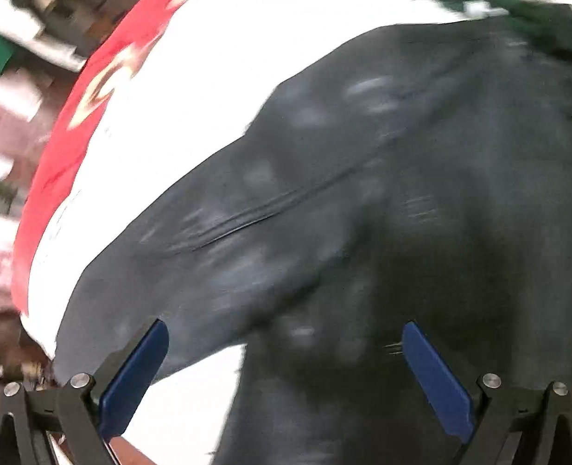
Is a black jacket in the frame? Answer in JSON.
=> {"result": true}
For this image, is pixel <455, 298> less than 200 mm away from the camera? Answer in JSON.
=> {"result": true}
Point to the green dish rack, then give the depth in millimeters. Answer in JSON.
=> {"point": null, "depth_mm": null}
